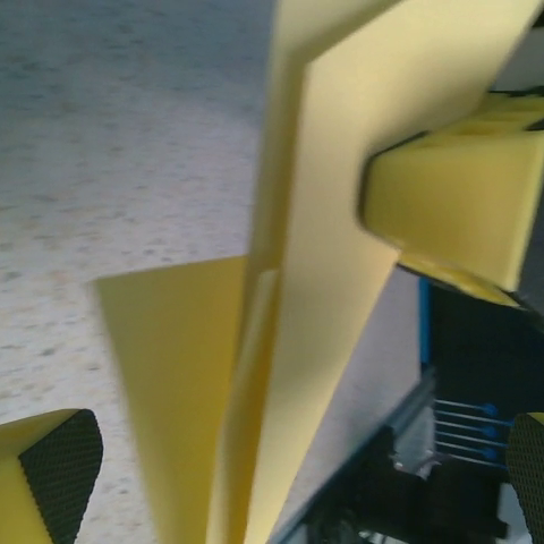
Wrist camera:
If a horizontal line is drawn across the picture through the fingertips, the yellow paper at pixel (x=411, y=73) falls above it.
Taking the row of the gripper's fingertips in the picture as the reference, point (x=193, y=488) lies below it.
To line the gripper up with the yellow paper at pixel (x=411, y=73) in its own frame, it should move 22 mm right and 68 mm up.
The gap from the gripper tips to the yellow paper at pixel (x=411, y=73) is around 79 mm.
